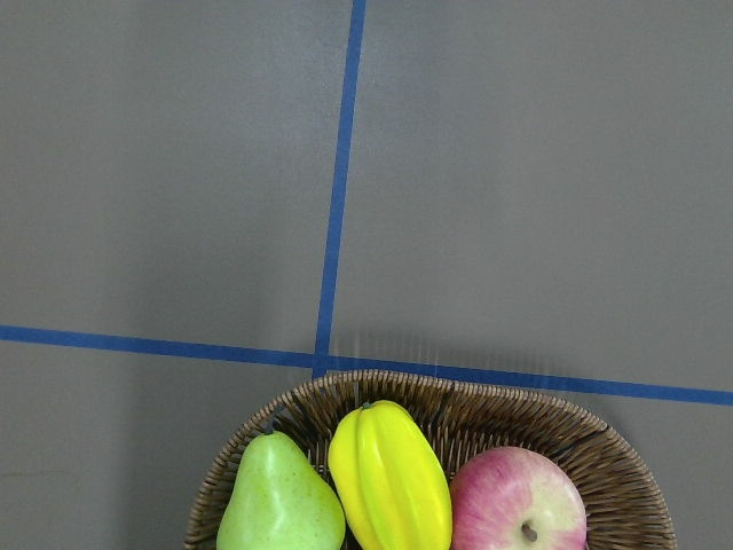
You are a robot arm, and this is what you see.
Can you tell if the star fruit at pixel [389, 474] is closer to the camera than the point at [722, 26]? Write 1 for yes and 0 for no.
1
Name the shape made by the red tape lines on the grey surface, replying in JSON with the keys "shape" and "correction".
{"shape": "cross", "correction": "the tape is blue, not red"}
Is the gap between the camera and the point at [629, 487] smaller than 500 millimetres? Write 1 for yes and 0 for no.
1
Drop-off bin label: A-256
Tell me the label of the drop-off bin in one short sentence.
The drop-off bin is labelled A-256.
i need the depth for the point at [356, 240]
(in millimetres)
Looks like 389 millimetres.
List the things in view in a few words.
wicker basket, green pear, yellow star fruit, pink apple, blue tape
Tell me the distance from the camera to the pear at pixel [282, 504]. (in millimetres)
Roughly 306 millimetres.
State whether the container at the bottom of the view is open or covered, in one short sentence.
It is open at the top, with no cover over it.
